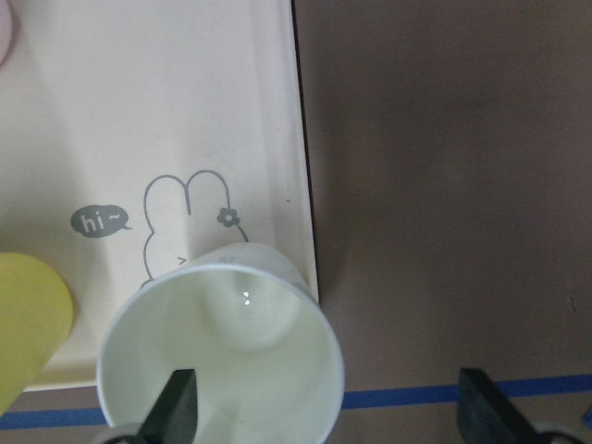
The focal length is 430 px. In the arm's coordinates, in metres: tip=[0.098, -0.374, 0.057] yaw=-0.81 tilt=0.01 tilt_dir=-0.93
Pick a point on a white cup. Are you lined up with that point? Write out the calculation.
White cup: pixel (235, 316)
Where the gripper would land: (331, 377)
Offset right in the picture ≈ -0.045 m
Offset up in the picture ≈ 0.004 m
Picture right, in the arm's axes = (cos(yaw), sin(yaw)) = (cos(-0.81), sin(-0.81)) = (0.689, -0.724)
Picture up, in the arm's axes = (-sin(yaw), cos(yaw)) = (0.724, 0.689)
Move = offset right × picture right + offset up × picture up = -0.045 × (0.689, -0.724) + 0.004 × (0.724, 0.689) = (-0.028, 0.035) m
Target = tip + move = (0.098, -0.374) + (-0.028, 0.035) = (0.070, -0.339) m
Distance to move = √((-0.028)² + 0.035²) = 0.045 m
Lined up (within 0.02 m)? 0.045 ≥ 0.02, so no
